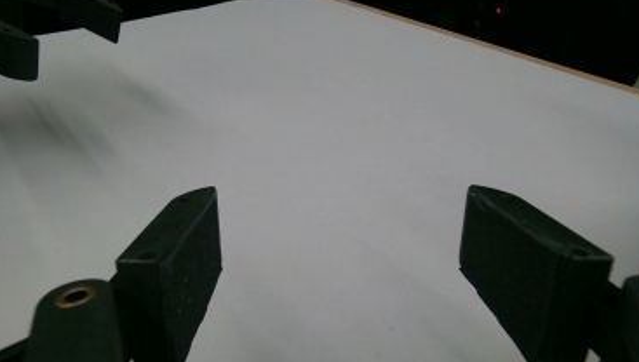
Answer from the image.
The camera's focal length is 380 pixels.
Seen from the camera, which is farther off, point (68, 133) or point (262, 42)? Point (262, 42).
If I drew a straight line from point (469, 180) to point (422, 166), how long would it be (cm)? 3.1 centimeters.
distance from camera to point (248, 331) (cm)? 15.9 centimeters.
